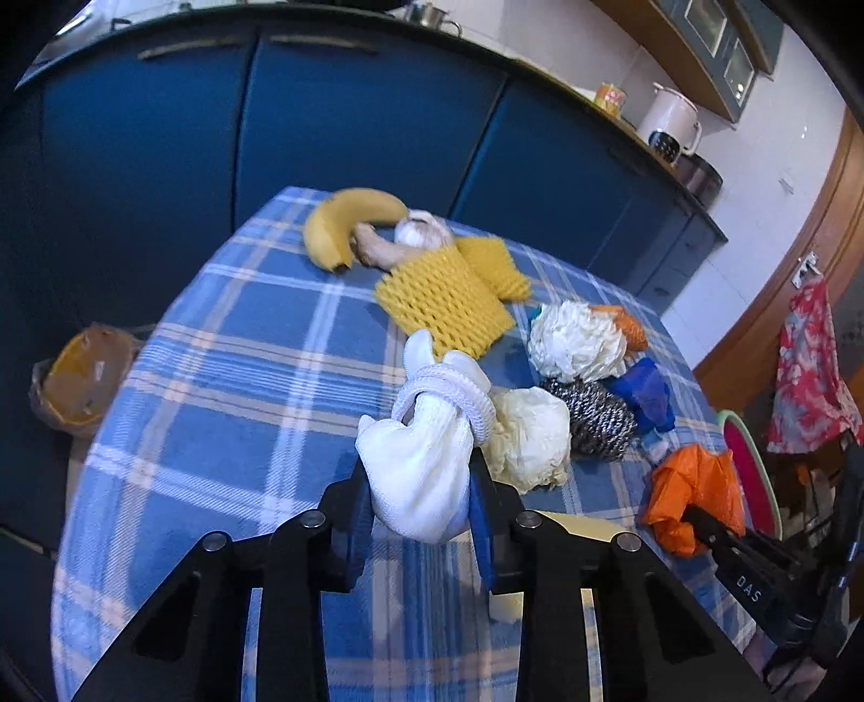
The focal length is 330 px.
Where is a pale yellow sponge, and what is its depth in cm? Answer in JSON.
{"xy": [436, 293], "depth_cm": 20.7}
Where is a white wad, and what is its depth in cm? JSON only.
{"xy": [415, 464], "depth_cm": 9.6}
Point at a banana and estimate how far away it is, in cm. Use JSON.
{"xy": [328, 230], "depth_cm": 22.0}
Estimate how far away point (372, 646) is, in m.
0.094
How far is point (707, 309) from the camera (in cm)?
104.2
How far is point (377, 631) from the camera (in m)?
0.099
